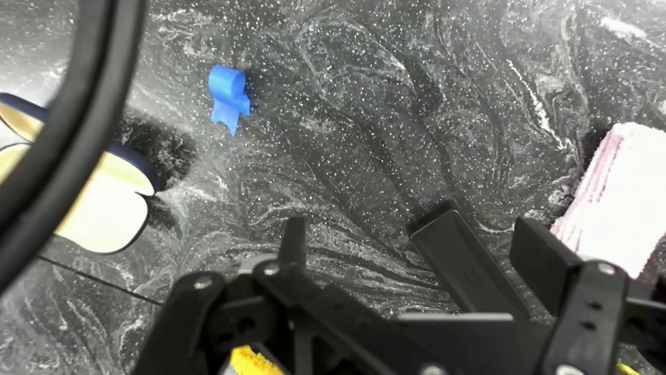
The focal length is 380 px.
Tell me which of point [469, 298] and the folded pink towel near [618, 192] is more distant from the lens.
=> point [469, 298]
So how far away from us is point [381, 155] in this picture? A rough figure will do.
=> 340 mm
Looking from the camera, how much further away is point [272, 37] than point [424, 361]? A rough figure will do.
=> 251 mm
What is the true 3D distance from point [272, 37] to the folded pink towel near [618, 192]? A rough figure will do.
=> 307 mm
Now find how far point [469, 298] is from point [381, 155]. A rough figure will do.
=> 161 mm
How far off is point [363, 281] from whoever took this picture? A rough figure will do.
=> 372 mm
